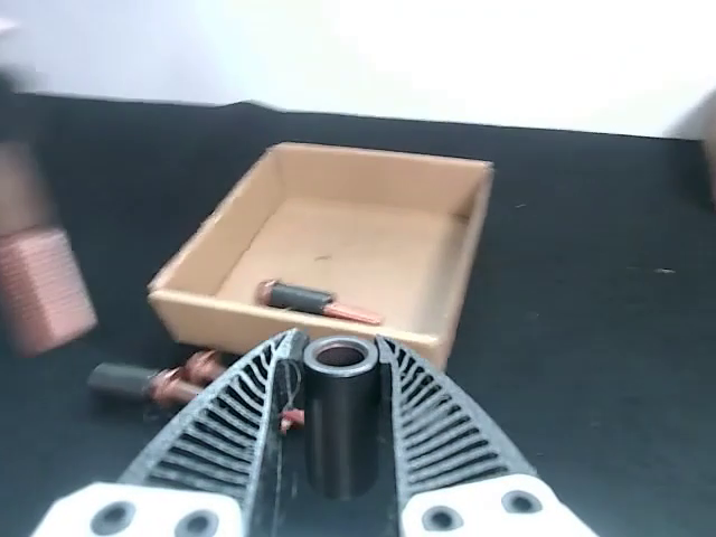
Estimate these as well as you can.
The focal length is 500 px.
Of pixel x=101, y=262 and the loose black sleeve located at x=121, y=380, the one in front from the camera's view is the loose black sleeve located at x=121, y=380.
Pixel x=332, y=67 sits 46 centimeters from the camera.
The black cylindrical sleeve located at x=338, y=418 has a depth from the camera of 12 centimeters.
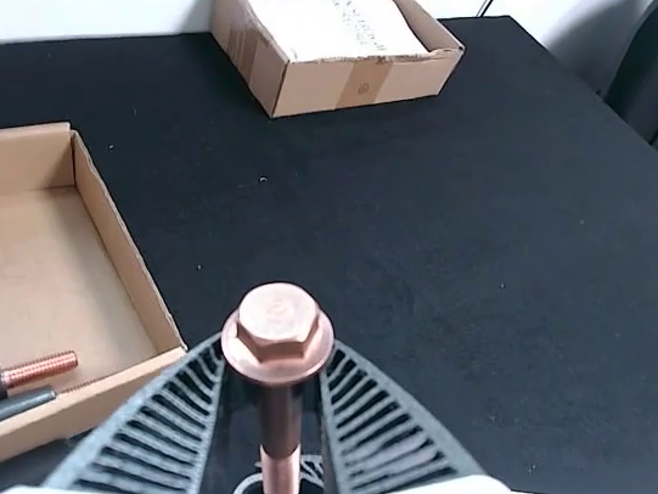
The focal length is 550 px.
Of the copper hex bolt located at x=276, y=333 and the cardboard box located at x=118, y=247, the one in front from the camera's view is the copper hex bolt.
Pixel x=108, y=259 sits 31 centimeters from the camera.
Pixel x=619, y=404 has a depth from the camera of 34 centimeters.
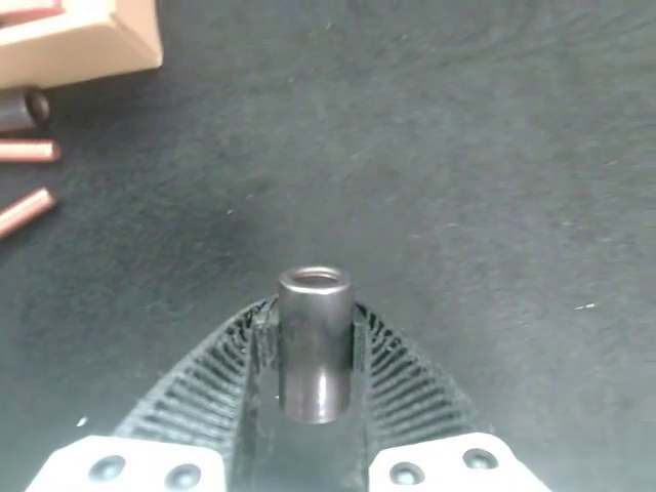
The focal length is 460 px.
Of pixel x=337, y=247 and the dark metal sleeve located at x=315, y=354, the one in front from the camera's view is the dark metal sleeve located at x=315, y=354.
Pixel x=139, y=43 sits 19 centimeters from the camera.
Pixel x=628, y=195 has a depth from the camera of 19 centimeters.
